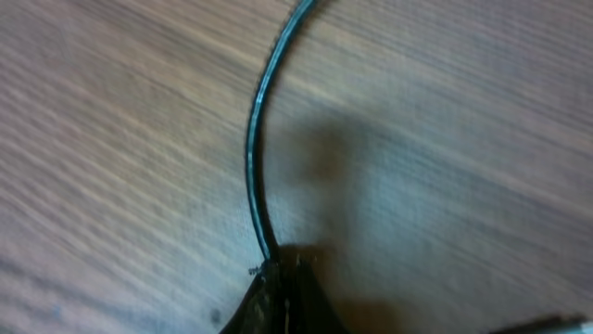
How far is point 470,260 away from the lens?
9.8 cm

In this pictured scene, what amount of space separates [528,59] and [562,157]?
3.5 centimetres

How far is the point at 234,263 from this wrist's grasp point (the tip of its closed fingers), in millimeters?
22

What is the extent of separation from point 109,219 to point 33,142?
0.145 ft

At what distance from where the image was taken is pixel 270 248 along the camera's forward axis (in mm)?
102

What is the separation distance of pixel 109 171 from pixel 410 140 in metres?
0.11

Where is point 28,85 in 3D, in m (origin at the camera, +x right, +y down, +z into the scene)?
(-0.105, -0.031, 0.118)

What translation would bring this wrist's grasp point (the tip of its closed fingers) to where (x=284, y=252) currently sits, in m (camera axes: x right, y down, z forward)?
(-0.003, -0.005, 0.008)

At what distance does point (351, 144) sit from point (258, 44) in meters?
0.05

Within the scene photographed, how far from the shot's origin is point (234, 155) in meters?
0.11

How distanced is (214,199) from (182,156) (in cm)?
2.0

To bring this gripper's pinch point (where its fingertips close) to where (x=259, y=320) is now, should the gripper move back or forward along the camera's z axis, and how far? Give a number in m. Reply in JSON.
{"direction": "back", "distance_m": 0.036}

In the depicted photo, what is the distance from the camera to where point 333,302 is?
0.328 feet

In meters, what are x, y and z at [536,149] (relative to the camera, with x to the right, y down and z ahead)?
(0.081, -0.005, 0.099)

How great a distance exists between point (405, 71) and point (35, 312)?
0.521ft

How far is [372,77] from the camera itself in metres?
0.11

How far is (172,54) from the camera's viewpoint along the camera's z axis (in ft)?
0.37

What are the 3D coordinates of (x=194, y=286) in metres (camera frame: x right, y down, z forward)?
(-0.035, 0.042, 0.105)

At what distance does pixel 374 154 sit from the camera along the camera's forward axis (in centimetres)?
10.4

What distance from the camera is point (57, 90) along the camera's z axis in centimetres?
11.6

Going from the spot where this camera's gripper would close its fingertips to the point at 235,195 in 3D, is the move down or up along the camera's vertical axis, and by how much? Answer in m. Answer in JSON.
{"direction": "up", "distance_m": 0.024}

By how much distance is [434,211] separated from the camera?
100 mm
